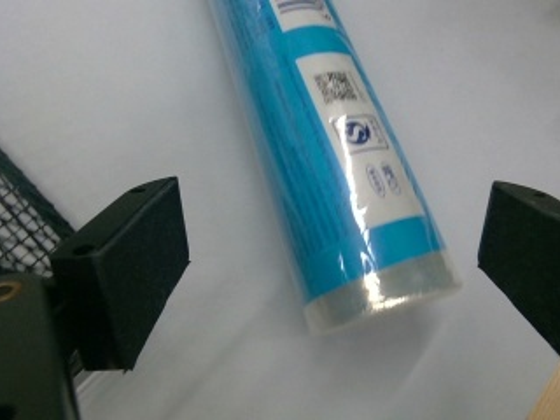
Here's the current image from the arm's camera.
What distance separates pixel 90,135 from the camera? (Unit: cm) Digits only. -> 20.5
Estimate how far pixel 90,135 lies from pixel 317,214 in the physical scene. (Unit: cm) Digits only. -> 13.8
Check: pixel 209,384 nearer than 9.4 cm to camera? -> no
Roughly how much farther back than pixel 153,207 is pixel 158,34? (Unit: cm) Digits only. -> 14.1
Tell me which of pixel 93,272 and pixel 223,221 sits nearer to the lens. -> pixel 93,272
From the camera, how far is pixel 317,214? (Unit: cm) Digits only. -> 13.6
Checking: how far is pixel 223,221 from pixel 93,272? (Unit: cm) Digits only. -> 11.6
